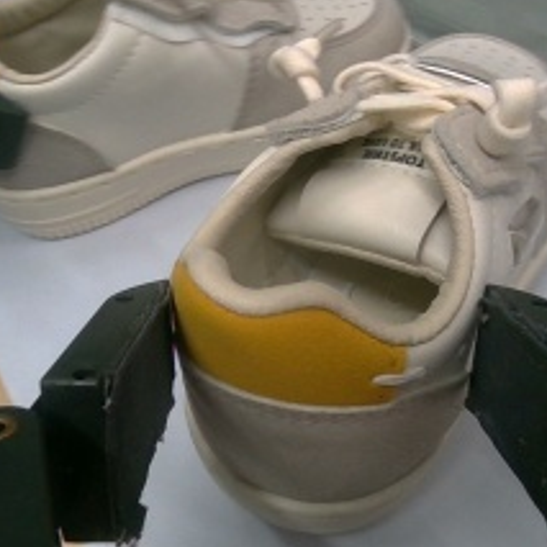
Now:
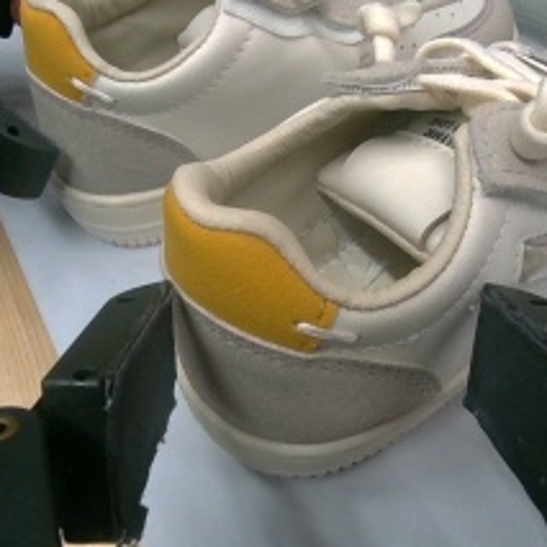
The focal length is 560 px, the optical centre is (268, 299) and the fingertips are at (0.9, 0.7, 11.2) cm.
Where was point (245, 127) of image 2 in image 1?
[145, 125]
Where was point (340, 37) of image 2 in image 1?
[228, 41]
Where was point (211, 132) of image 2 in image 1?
[113, 130]
